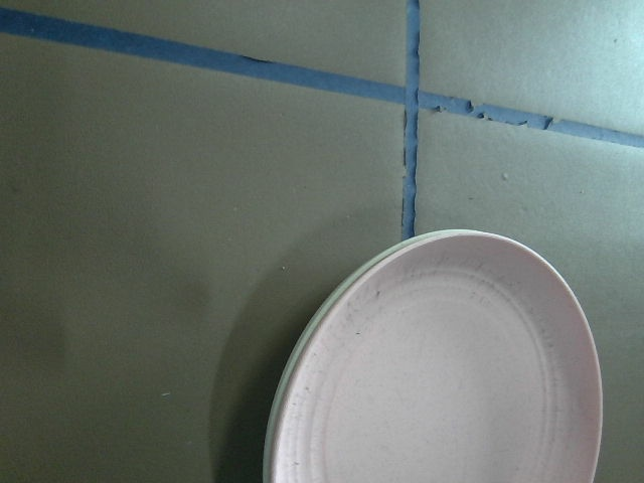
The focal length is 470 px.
Query: At what distance from the camera does the white plate @ (299, 354) appear in cm?
Result: 22.0
Query: Which is further off, the spot at (301, 356) or the spot at (345, 192)?
Result: spot at (345, 192)
Query: Estimate depth: the spot at (625, 208). (in cm)
Result: 37.9
Query: does the camera sit more than 28 centimeters from the spot at (120, 468)
Result: No
Query: I'm wondering how far the white plate @ (299, 354) is from the spot at (179, 469). (in cm)
Result: 8.0
Query: The spot at (600, 270) vs the spot at (372, 203): is the first one farther from the camera?
Result: Yes
Query: In this picture, how far from the camera is the spot at (179, 469) in cm?
Result: 22.3
